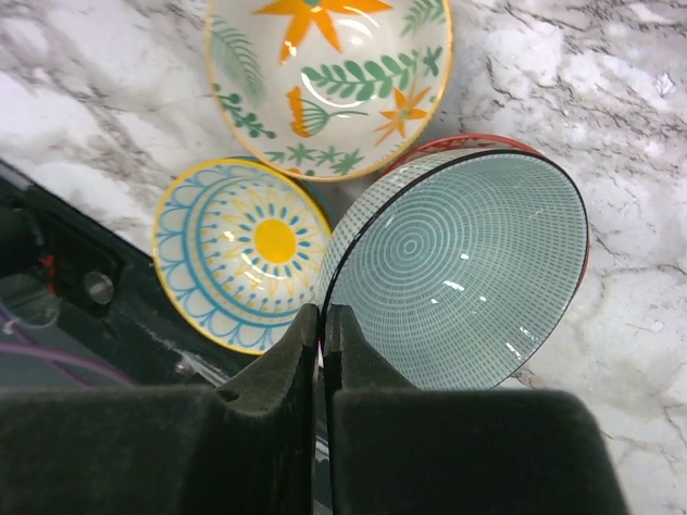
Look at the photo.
how far past the spot at (300, 342) is the spot at (59, 273), depth-wise
(in centimeters) Format: JSON
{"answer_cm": 28.1}
In the actual world, the spot at (110, 228) is how far from the spot at (82, 145), in centimeters? Format: JSON
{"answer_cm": 7.0}
I'm wondering how far the spot at (59, 273) is from the spot at (105, 141). (in centimeters) Format: JSON
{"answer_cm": 13.7}
How much farther into the scene does the spot at (82, 145) lie than the spot at (569, 122), in centimeters? Format: JSON
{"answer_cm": 10.0}
